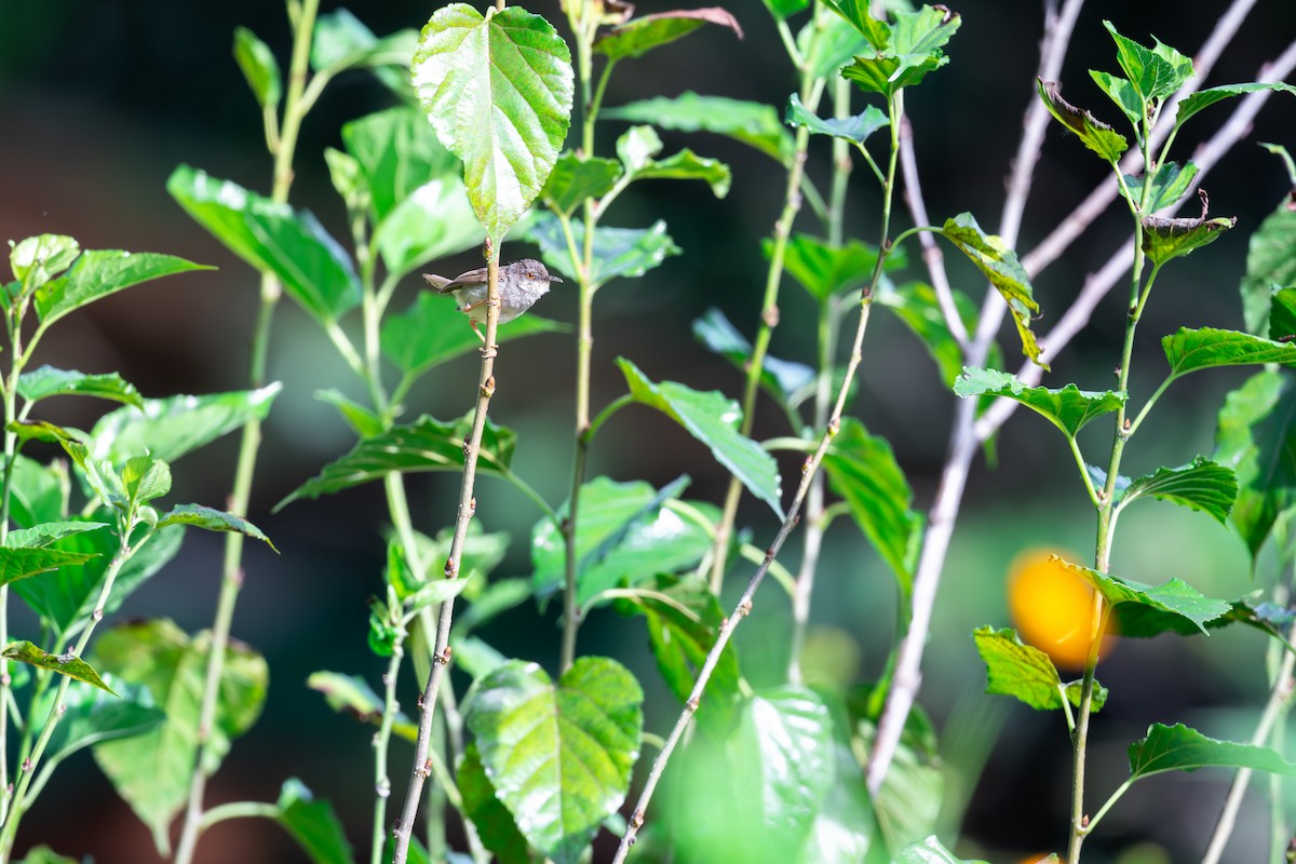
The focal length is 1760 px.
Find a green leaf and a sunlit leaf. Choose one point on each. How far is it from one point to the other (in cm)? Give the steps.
Green leaf: pixel (409, 455), depth ≈ 129.4 cm
Sunlit leaf: pixel (711, 429), depth ≈ 124.3 cm
Gap across the image ≈ 22.0 cm
Depth gap = 129.4 - 124.3 = 5.1 cm
Distance = sqrt(gap across the image^2 + depth gap^2) = sqrt(22.0^2 + 5.1^2) = 22.6 cm
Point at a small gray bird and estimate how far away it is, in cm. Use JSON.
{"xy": [510, 291], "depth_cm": 105.4}
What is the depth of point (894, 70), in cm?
112.1
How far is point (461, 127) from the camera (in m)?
1.014
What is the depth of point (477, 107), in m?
1.024
